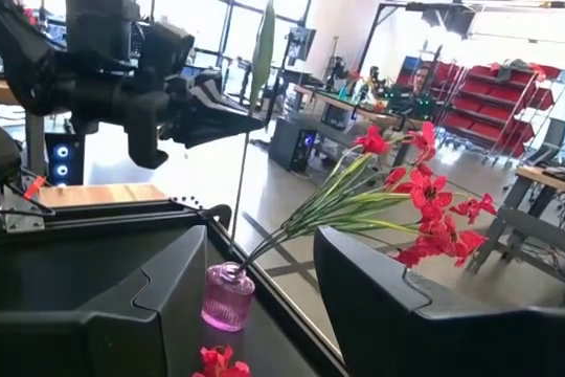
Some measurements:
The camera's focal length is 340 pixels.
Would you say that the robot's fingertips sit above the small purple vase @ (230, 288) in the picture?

yes

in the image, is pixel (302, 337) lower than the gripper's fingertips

yes

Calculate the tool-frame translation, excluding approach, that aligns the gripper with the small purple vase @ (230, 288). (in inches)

0.7 left, 8.5 down

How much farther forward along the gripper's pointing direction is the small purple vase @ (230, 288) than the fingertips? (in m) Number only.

0.258

